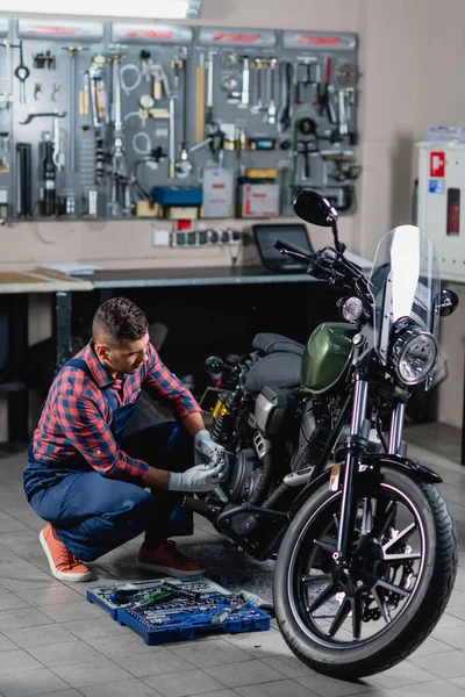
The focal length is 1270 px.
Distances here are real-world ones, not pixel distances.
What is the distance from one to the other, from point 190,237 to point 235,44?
42.9 inches

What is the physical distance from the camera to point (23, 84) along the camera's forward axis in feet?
21.6

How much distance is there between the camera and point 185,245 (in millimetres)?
7102

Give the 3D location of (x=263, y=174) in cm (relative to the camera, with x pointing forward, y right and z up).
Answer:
(718, 17, 98)

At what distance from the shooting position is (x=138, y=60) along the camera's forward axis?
6.82 metres

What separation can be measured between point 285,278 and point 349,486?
3288mm

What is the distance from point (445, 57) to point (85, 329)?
8.33 feet

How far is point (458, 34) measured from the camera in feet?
23.1

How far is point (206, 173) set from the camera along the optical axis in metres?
7.08

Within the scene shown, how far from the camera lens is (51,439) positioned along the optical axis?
428 cm

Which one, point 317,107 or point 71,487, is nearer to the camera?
point 71,487

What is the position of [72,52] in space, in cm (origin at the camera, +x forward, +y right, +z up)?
(666, -84, 155)

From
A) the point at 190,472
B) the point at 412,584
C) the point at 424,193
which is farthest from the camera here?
the point at 424,193

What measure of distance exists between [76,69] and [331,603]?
143 inches

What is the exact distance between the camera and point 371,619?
3.56m

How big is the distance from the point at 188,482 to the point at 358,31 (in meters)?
4.00

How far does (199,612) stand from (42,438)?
84 centimetres

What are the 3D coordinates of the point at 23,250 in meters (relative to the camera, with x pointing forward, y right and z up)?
(6.71, -1.10, 0.52)

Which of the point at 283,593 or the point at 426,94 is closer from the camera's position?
the point at 283,593

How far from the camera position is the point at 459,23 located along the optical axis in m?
7.04

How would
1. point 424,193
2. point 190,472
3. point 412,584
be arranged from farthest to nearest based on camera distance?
point 424,193
point 190,472
point 412,584

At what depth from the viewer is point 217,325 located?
727 centimetres

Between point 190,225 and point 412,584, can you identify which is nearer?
point 412,584
